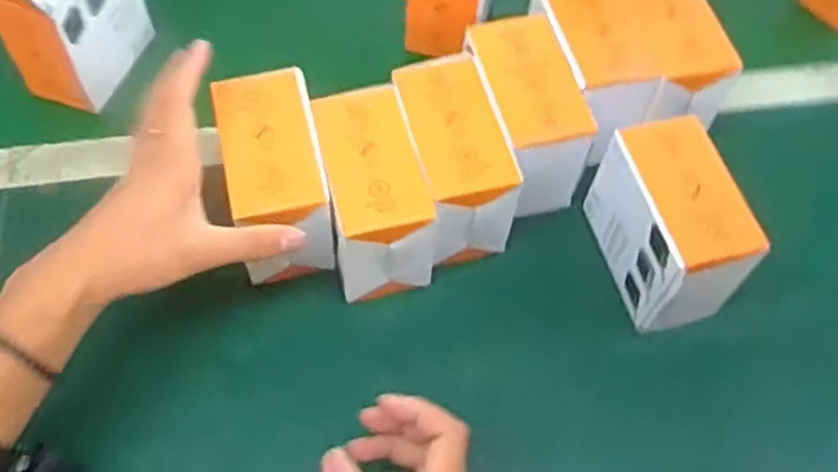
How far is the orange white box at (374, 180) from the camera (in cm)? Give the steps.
Edge pixels: (362, 88), (397, 291)
True size: about 14.5 cm
Apparent size = sqrt((397 - 362)^2 + (291 - 88)^2) = 206 px
Focal length: about 790 px
Distance = focal length * true size / apparent size = 790 * 14.5 / 206 = 55.6 cm
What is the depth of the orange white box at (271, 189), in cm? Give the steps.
Edge pixels: (255, 73), (293, 277)
True size: about 14.7 cm
Apparent size = sqrt((293 - 255)^2 + (277 - 73)^2) = 208 px
Distance = focal length * true size / apparent size = 790 * 14.7 / 208 = 55.8 cm
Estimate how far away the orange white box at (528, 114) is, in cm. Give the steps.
Edge pixels: (511, 17), (567, 207)
True size: about 15.0 cm
Apparent size = sqrt((567 - 511)^2 + (207 - 17)^2) = 198 px
Distance = focal length * true size / apparent size = 790 * 15.0 / 198 = 59.8 cm
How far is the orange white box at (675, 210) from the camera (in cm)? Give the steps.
Edge pixels: (630, 126), (715, 313)
True size: about 14.5 cm
Apparent size = sqrt((715 - 630)^2 + (313 - 126)^2) = 205 px
Distance = focal length * true size / apparent size = 790 * 14.5 / 205 = 55.9 cm
